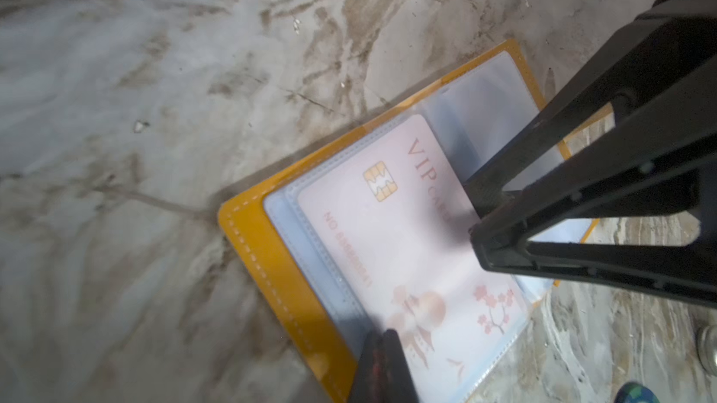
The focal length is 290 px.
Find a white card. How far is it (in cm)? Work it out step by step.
Location: (387, 209)
Endpoints: (356, 153), (486, 364)
Size in the image = sqrt((486 - 356)^2 + (364 - 153)^2) = 248 px
Physical size: about 8.6 cm
Depth = focal length * physical size / size in the image = 290 * 8.6 / 248 = 10.1 cm
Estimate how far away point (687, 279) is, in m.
0.077
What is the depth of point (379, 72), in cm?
12.7
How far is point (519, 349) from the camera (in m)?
0.128
